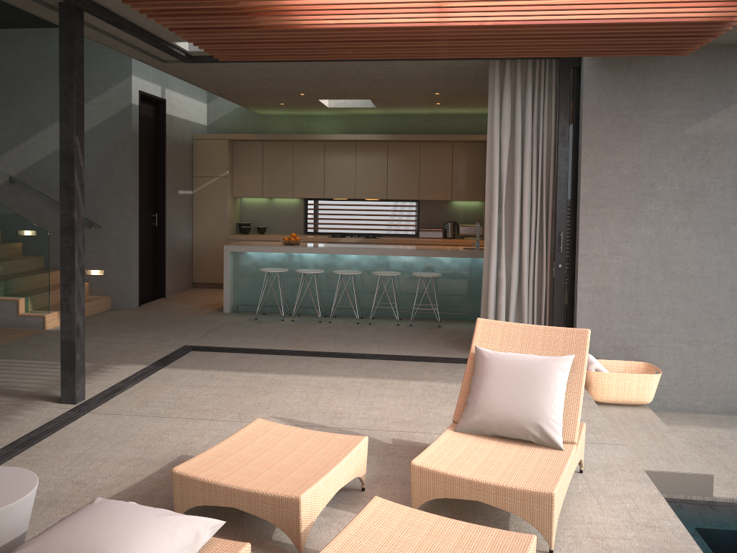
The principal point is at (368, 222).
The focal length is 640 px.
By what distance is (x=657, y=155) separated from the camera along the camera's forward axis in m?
5.65

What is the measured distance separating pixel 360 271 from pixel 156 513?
578cm

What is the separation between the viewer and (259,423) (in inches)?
144

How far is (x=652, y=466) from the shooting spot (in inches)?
165

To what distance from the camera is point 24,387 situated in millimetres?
5131

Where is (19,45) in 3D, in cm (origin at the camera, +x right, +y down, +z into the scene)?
(-476, -243, 867)

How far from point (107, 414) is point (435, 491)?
267 cm

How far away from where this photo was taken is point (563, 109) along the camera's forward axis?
593 centimetres

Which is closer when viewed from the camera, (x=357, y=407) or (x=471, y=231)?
(x=357, y=407)

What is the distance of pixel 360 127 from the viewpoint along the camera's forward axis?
35.5 ft

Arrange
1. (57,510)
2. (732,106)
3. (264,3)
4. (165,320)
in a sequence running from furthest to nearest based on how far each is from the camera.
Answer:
(165,320), (732,106), (264,3), (57,510)

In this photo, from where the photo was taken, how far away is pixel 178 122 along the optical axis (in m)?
9.99

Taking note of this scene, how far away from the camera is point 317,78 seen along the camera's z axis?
24.4 feet

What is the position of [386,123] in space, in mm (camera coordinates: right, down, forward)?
(310, -1682, 10748)

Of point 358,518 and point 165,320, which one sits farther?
point 165,320

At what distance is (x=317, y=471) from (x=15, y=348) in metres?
4.70

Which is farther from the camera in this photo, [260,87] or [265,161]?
[265,161]

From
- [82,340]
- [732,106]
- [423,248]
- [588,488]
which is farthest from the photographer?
[423,248]

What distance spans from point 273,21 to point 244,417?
279 centimetres

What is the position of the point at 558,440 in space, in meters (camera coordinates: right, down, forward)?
(1.00, 1.15, 3.36)

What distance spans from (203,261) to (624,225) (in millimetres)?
7057

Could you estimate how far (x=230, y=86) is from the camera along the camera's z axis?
26.5 ft

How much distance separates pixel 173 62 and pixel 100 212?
9.89 ft
